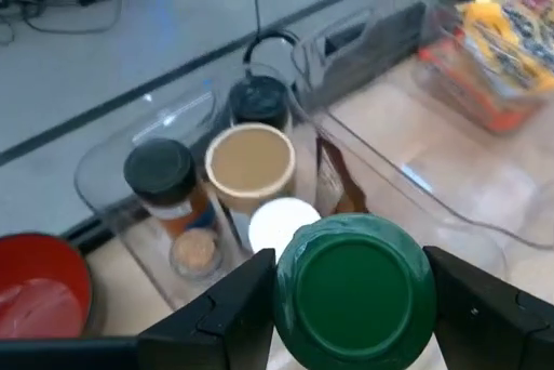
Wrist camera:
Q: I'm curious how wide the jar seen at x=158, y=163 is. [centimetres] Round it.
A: 4 cm or so.
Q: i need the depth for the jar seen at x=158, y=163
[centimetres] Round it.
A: Close to 23 cm.
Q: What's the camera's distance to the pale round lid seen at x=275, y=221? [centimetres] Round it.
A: It's 22 cm away.
